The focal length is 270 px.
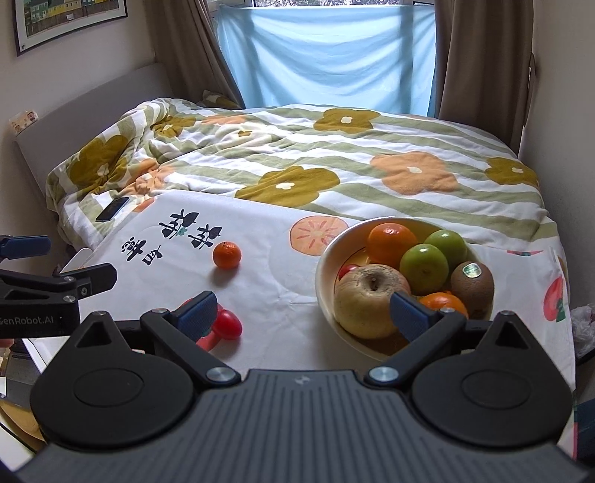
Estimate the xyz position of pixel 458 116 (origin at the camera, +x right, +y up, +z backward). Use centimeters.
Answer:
(81.7, 57.9, -118.4)

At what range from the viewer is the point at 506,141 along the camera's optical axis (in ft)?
3.631

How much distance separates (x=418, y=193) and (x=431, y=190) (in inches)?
1.99

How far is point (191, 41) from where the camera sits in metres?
1.366

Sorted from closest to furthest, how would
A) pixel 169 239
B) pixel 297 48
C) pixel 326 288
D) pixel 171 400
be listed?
pixel 171 400 → pixel 326 288 → pixel 169 239 → pixel 297 48

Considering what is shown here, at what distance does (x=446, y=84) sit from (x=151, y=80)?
1.686m

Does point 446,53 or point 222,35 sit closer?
point 446,53

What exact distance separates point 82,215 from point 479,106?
1827 millimetres

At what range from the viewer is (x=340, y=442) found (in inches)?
1.49

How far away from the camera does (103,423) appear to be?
0.033m

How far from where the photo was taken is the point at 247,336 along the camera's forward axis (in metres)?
0.277

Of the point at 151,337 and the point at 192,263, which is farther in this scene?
the point at 192,263

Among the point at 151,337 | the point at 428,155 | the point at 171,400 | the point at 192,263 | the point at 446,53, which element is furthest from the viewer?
the point at 446,53

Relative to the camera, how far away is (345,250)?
33.6 cm

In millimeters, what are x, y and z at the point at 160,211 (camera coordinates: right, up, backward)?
(-259, 31, -467)

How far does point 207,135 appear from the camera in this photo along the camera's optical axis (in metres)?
1.153

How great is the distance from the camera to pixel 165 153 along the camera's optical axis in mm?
1083

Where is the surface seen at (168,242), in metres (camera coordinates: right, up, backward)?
(-0.209, -0.022, -0.403)

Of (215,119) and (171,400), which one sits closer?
(171,400)

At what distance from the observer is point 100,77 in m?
1.080

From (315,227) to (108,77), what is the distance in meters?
1.603

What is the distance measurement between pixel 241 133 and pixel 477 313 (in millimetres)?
1121

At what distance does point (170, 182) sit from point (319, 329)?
87.7 centimetres
